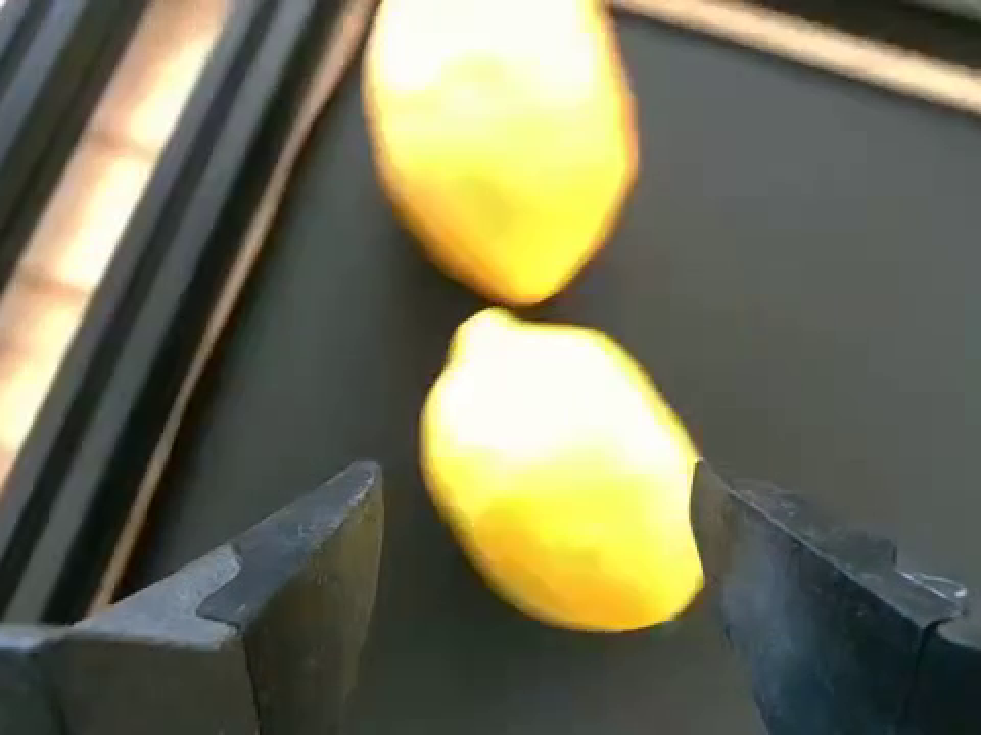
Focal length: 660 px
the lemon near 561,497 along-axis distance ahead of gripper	1.1 cm
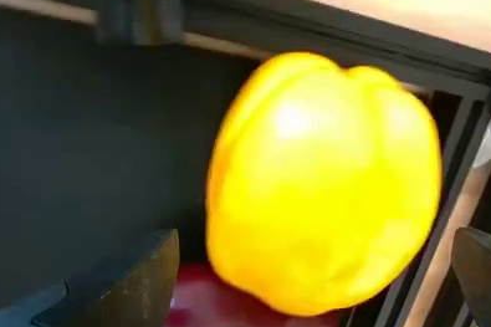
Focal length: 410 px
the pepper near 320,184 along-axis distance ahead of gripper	4.0 cm
